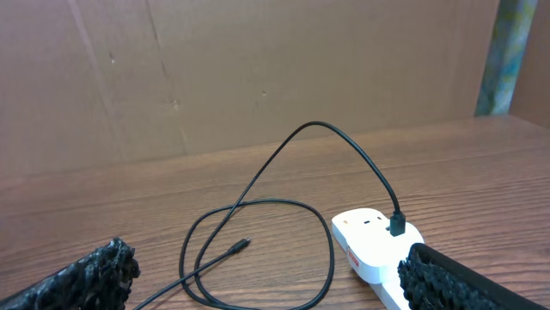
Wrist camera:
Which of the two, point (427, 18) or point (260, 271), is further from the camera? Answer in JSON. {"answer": "point (427, 18)"}
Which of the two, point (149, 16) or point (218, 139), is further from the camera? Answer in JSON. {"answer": "point (218, 139)"}
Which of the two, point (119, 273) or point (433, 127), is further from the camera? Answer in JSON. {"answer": "point (433, 127)"}
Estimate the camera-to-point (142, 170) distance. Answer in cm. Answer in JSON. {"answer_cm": 59.4}
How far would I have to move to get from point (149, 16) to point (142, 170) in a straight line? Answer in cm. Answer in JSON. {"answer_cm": 30.7}
